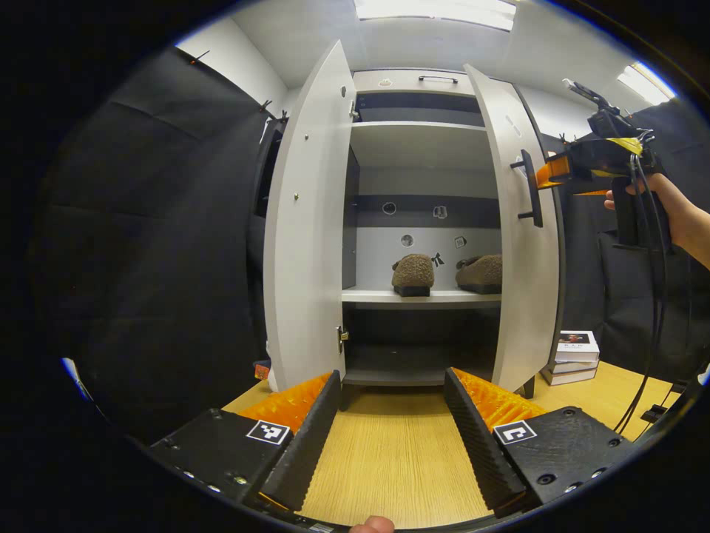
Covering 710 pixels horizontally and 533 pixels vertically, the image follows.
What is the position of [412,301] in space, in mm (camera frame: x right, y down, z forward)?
(107, 76, 433)

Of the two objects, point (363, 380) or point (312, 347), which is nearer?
point (312, 347)

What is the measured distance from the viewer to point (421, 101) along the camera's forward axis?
1.711 feet

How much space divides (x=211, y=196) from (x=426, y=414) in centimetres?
110.9

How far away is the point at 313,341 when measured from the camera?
0.32 metres

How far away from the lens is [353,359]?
566 millimetres

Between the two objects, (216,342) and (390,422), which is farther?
(216,342)

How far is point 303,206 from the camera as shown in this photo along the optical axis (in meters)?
0.28

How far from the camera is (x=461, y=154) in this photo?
0.57 m

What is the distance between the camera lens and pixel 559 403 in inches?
12.27

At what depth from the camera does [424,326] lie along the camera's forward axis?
0.69 m

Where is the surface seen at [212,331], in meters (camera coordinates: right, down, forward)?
(-0.582, 0.281, 0.789)

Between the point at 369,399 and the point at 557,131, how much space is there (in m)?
1.77

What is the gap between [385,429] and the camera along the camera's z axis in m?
0.39

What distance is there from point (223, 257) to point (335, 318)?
0.69 m

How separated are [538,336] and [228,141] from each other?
1344 millimetres

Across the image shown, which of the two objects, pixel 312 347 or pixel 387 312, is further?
pixel 387 312
